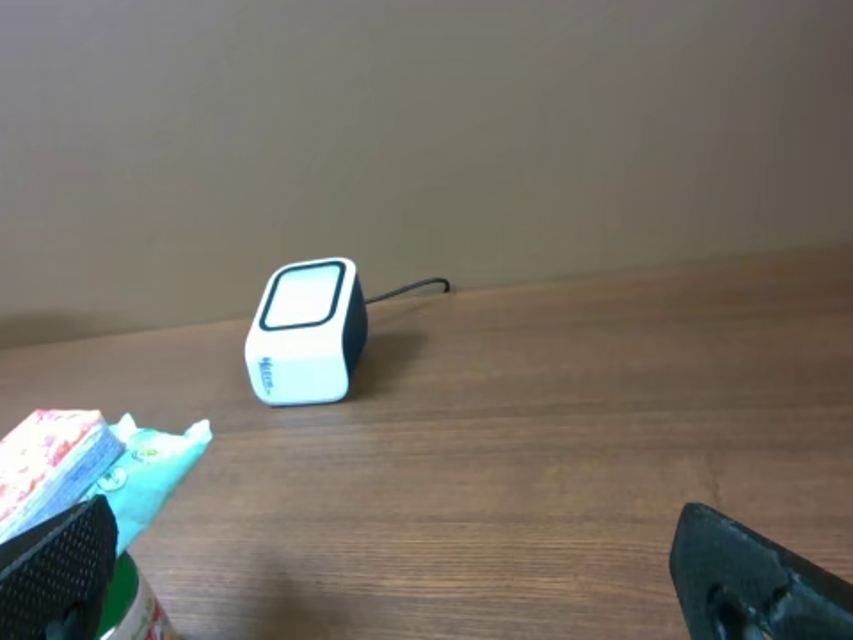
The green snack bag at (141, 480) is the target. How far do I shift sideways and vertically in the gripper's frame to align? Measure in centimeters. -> 11.5 cm left / 10.2 cm down
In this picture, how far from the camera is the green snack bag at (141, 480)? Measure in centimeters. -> approximately 25.9 cm
